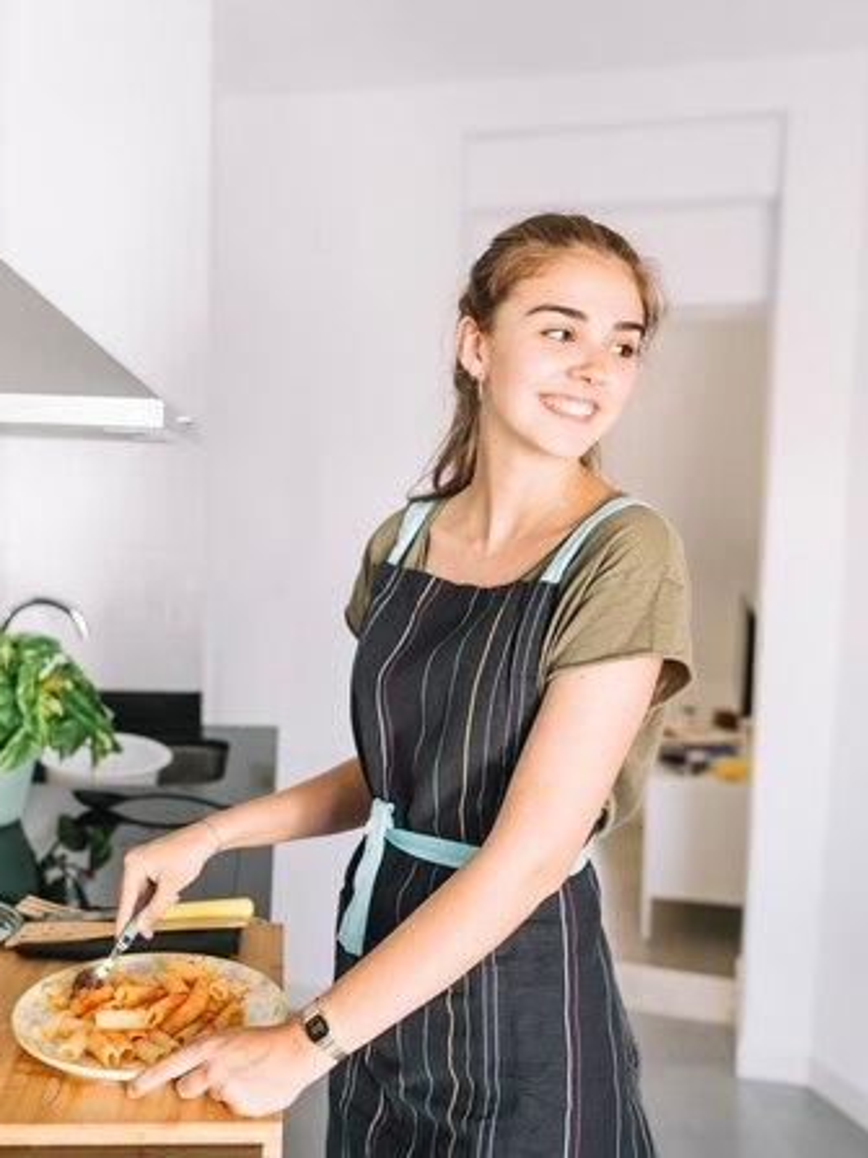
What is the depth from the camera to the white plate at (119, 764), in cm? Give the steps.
Edge pixels: (41, 759), (172, 759)
True size parallel to the image plane ~ 26.1 cm
Apparent size = 172 - 41 = 131 px
Focal length ~ 1140 px
Depth = focal length * true size / apparent size = 1140 * 26.1 / 131 = 227.1 cm
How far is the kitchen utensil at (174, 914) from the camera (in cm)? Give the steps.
Edge pixels: (16, 908), (254, 910)
True size parallel to the image plane ~ 26.4 cm
Apparent size = sqrt((254 - 16)**2 + (910 - 908)**2) = 238 px
Depth = focal length * true size / apparent size = 1140 * 26.4 / 238 = 126.5 cm
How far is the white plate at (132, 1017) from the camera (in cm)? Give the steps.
Edge pixels: (16, 1043), (279, 986)
True size parallel to the image plane ~ 26.2 cm
Apparent size = sqrt((279 - 16)**2 + (1043 - 986)**2) = 269 px
Depth = focal length * true size / apparent size = 1140 * 26.2 / 269 = 111.0 cm
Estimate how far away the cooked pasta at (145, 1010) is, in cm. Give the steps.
Edge pixels: (21, 1037), (241, 1016)
True size parallel to the image plane ~ 20.9 cm
Apparent size = sqrt((241 - 21)**2 + (1037 - 1016)**2) = 221 px
Depth = focal length * true size / apparent size = 1140 * 20.9 / 221 = 107.8 cm
